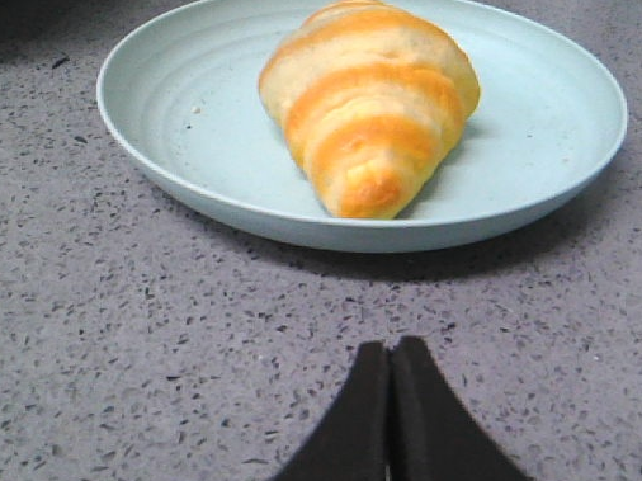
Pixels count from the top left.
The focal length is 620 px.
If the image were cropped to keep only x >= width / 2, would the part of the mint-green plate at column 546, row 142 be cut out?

no

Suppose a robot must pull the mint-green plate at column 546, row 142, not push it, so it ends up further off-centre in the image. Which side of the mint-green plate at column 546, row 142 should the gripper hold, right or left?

right

